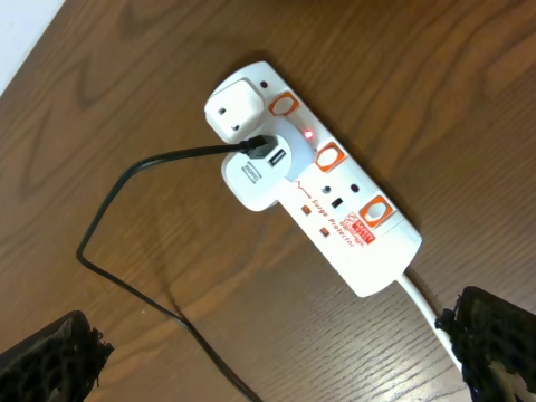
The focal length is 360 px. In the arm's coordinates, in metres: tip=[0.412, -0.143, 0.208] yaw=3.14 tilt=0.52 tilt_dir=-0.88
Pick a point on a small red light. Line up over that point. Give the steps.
Small red light: pixel (307, 135)
Where the gripper would land: (349, 236)
Error right in the picture ≈ -0.032 m
Error up in the picture ≈ 0.077 m
Picture right, in the arm's axes = (cos(yaw), sin(yaw)) = (cos(3.14), sin(3.14)) = (-1.000, 0.002)
Picture up, in the arm's axes = (-sin(yaw), cos(yaw)) = (-0.002, -1.000)
Move = error right · picture right + error up · picture up = -0.032 · (-1.000, 0.002) + 0.077 · (-0.002, -1.000) = (0.032, -0.077) m
Target = tip + move = (0.412, -0.143) + (0.032, -0.077) = (0.444, -0.220) m
Distance to move = √(0.032² + (-0.077)²) = 0.083 m
Already lined up (within 0.02 m)? 0.083 ≥ 0.02, so no
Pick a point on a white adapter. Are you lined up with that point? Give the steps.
White adapter: pixel (256, 173)
Where the gripper would land: (349, 236)
Error right in the picture ≈ -0.062 m
Error up in the picture ≈ 0.047 m
Picture right, in the arm's axes = (cos(yaw), sin(yaw)) = (cos(3.14), sin(3.14)) = (-1.000, 0.002)
Picture up, in the arm's axes = (-sin(yaw), cos(yaw)) = (-0.002, -1.000)
Move = error right · picture right + error up · picture up = -0.062 · (-1.000, 0.002) + 0.047 · (-0.002, -1.000) = (0.062, -0.047) m
Target = tip + move = (0.412, -0.143) + (0.062, -0.047) = (0.474, -0.190) m
Distance to move = √(0.062² + (-0.047)²) = 0.078 m
Lined up (within 0.02 m)? 0.078 ≥ 0.02, so no
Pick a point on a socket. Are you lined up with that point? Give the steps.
Socket: pixel (321, 184)
Where the gripper would land: (349, 236)
Error right in the picture ≈ -0.022 m
Error up in the picture ≈ 0.039 m
Picture right, in the arm's axes = (cos(yaw), sin(yaw)) = (cos(3.14), sin(3.14)) = (-1.000, 0.002)
Picture up, in the arm's axes = (-sin(yaw), cos(yaw)) = (-0.002, -1.000)
Move = error right · picture right + error up · picture up = -0.022 · (-1.000, 0.002) + 0.039 · (-0.002, -1.000) = (0.022, -0.039) m
Target = tip + move = (0.412, -0.143) + (0.022, -0.039) = (0.434, -0.182) m
Distance to move = √(0.022² + (-0.039)²) = 0.045 m
Lined up (within 0.02 m)? 0.045 ≥ 0.02, so no
